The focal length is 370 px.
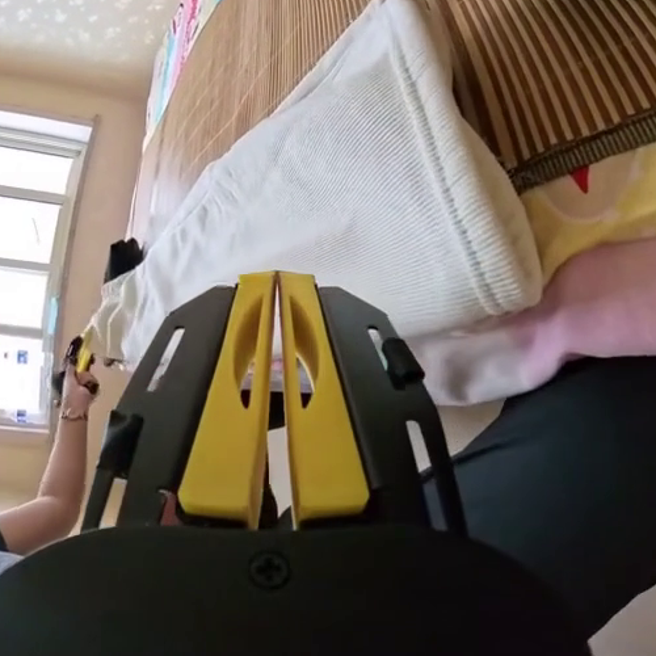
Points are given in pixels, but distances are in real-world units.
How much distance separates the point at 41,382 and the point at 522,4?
233.7 cm

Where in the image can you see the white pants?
[348, 196]

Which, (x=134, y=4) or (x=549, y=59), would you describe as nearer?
(x=549, y=59)

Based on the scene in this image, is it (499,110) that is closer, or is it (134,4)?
(499,110)

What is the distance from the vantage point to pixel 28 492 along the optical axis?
4.854ft

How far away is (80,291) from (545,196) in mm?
2180

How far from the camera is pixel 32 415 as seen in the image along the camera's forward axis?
62.34 inches

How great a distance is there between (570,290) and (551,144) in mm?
72

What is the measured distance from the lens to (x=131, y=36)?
1368 millimetres

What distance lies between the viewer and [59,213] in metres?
1.76

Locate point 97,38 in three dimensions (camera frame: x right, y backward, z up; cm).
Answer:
(-120.8, -132.4, 156.9)

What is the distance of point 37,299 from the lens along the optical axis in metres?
1.67

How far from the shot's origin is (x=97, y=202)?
1788 mm

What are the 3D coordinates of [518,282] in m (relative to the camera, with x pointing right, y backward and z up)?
(0.080, -0.143, 0.017)

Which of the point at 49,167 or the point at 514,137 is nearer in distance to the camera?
the point at 514,137

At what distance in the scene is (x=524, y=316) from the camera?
0.17m

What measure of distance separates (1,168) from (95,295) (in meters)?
1.08

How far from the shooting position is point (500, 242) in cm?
14.1
